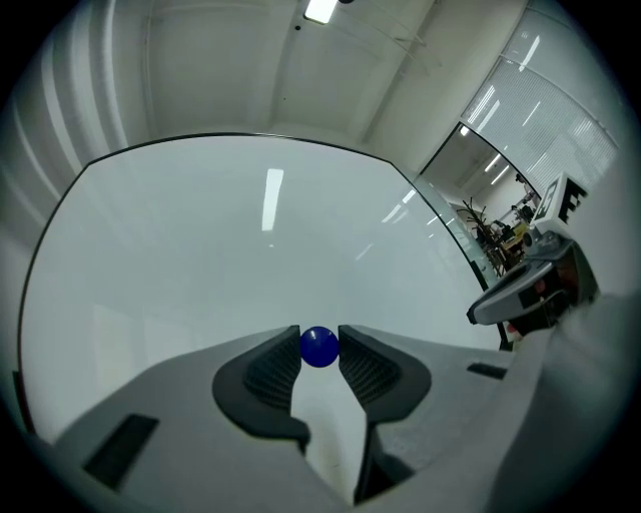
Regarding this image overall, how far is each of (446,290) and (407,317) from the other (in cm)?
16.6

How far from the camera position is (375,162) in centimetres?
54.8

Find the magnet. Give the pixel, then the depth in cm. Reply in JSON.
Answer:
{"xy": [318, 347], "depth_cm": 8.6}

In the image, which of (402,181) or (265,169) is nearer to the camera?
(265,169)

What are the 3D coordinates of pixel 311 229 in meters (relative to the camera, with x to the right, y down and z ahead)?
(-0.011, -0.036, 0.238)

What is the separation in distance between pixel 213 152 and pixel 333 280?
0.385m

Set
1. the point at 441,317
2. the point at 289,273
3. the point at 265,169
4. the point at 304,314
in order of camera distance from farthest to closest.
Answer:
the point at 265,169
the point at 441,317
the point at 289,273
the point at 304,314

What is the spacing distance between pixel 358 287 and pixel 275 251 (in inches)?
4.92

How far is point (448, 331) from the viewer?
0.723ft

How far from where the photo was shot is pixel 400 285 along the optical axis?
0.238 metres

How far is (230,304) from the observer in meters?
0.147

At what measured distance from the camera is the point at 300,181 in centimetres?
30.0

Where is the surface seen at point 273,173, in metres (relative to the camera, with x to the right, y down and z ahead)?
(-0.094, -0.165, 0.289)

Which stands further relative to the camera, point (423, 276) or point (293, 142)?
point (293, 142)

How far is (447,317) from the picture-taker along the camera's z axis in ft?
0.778

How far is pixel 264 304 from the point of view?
0.523 ft

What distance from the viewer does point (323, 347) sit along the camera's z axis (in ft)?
0.283

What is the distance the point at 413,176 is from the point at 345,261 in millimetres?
1873

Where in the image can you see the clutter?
(501,225)
